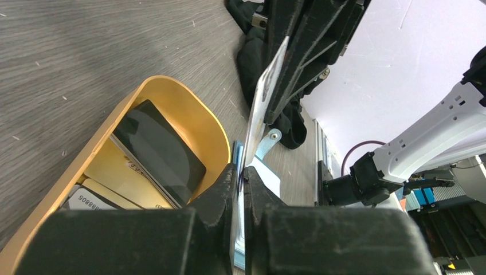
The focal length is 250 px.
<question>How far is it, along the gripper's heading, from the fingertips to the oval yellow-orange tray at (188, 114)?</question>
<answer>8.8 cm</answer>
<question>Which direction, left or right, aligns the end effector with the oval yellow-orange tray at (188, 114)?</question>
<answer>Left</answer>
